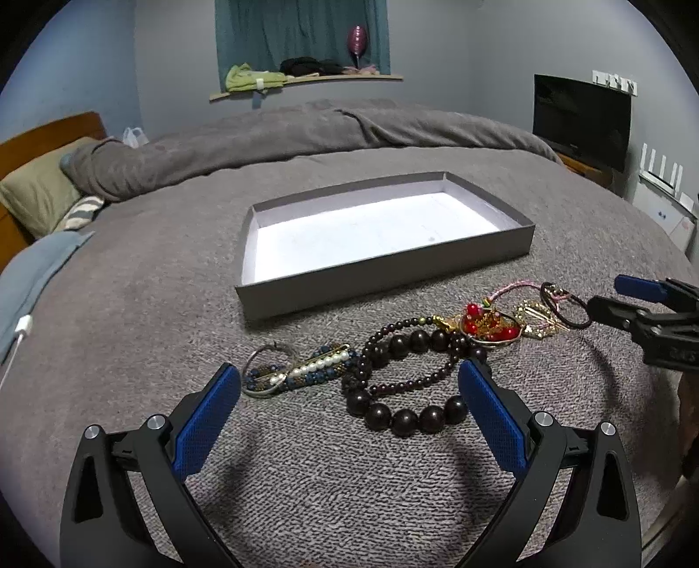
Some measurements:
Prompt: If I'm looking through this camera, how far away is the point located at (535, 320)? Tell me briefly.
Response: 7.0 in or so.

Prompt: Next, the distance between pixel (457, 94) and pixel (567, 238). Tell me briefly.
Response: 99.1 in

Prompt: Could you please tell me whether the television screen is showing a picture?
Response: No, it is dark.

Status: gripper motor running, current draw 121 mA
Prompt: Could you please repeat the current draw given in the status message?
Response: 121 mA

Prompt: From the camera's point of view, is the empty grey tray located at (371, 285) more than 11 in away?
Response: No.

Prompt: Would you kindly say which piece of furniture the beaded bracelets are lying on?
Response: The beaded bracelets are lying on the bed.

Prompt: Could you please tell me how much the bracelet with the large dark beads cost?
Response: I'm afraid the photo can't show what that bracelet cost.

